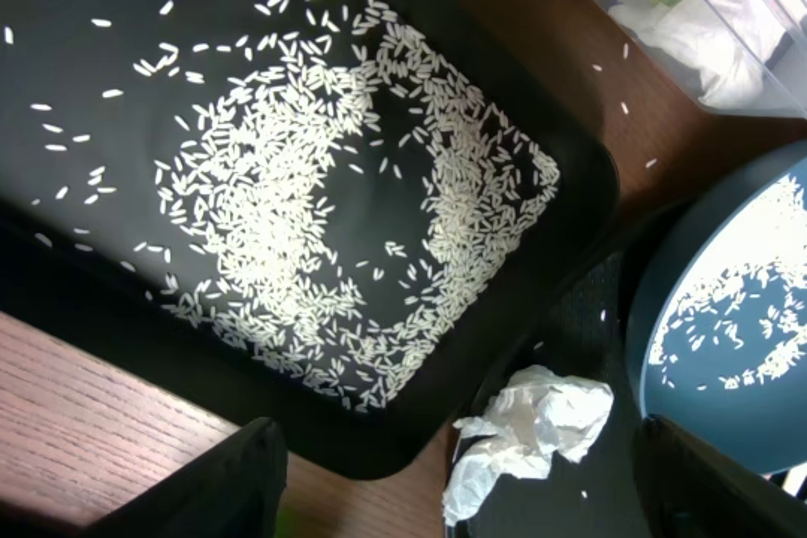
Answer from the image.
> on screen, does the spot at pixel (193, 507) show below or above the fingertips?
In the photo, the spot at pixel (193, 507) is below the fingertips.
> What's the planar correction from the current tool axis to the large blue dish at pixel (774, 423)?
It's 19.7 cm to the right and 14.6 cm down in the gripper's frame.
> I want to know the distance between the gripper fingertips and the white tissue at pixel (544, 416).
The gap is 15.6 cm.
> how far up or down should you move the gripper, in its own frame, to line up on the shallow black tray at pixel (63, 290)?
It's 2.0 cm down in the gripper's frame.
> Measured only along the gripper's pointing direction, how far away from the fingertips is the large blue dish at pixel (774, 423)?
15.9 cm.
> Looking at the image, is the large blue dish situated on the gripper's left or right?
Pretty sure it's right.
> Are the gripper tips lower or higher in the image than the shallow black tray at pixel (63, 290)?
In the image, the gripper tips appear lower than the shallow black tray at pixel (63, 290).
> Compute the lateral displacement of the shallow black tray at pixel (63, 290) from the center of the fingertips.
That's 16.0 cm to the left.
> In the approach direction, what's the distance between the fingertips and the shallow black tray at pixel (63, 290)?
10.0 cm.
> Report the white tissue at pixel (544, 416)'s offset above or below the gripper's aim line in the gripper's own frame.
In the tool frame, the vertical correction needed to align with the white tissue at pixel (544, 416) is 9.8 cm down.
